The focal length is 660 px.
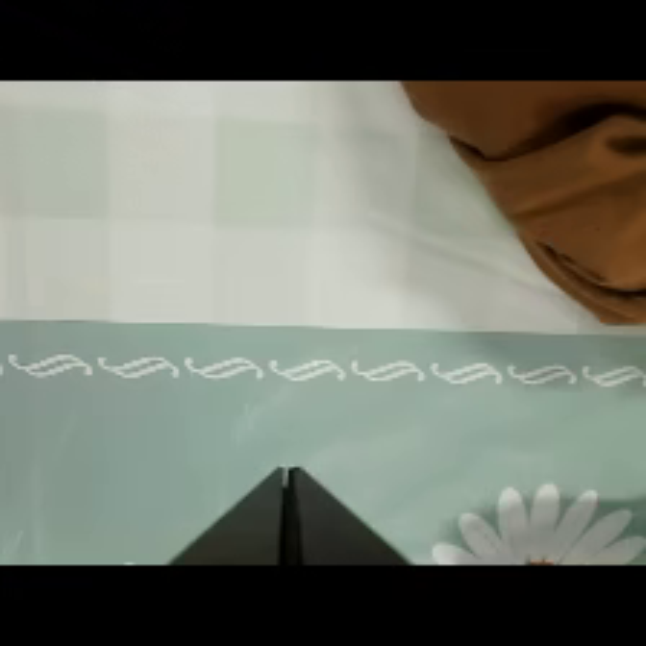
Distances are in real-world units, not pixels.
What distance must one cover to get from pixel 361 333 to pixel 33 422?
15.2 cm

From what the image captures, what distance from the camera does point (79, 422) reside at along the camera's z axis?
0.296 metres

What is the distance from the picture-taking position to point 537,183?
0.810ft

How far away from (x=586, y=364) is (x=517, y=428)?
44 millimetres

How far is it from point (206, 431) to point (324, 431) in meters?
0.055

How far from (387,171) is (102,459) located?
18.1cm

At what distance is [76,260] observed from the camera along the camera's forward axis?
0.909ft

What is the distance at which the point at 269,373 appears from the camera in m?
0.300

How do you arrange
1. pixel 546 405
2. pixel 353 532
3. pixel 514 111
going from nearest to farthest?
pixel 353 532
pixel 514 111
pixel 546 405

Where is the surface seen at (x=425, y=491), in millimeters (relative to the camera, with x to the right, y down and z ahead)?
(72, 66, 328)

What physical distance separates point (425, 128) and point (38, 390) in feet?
0.657

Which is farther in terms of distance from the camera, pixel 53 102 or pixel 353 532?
pixel 53 102

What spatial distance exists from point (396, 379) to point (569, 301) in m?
0.088

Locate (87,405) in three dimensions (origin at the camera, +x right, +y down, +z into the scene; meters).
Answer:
(-0.086, 0.021, 0.294)

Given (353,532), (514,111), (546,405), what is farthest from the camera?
(546,405)

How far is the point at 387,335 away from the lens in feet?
0.986

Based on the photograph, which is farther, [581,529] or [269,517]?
[581,529]

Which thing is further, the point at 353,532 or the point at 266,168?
the point at 266,168

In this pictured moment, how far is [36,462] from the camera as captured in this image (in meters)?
0.299

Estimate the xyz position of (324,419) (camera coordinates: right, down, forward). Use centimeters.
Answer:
(2.1, 2.9, 31.0)

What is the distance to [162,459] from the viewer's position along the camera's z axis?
1.006 ft

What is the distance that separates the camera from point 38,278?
0.277 metres

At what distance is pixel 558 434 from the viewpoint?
32.7 centimetres
